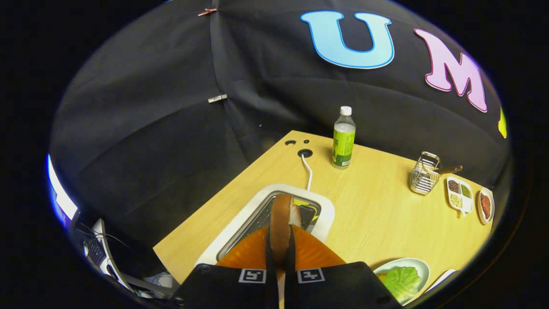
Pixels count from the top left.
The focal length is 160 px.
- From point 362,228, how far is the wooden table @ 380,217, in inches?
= 2.4
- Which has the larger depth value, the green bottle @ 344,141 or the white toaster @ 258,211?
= green bottle
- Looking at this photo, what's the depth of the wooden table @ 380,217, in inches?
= 11.5
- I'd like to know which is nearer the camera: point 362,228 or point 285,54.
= point 362,228
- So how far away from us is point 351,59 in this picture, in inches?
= 16.1
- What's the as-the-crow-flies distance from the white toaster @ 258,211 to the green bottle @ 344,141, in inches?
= 13.0
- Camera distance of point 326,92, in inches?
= 22.0
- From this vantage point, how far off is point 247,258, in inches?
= 3.2
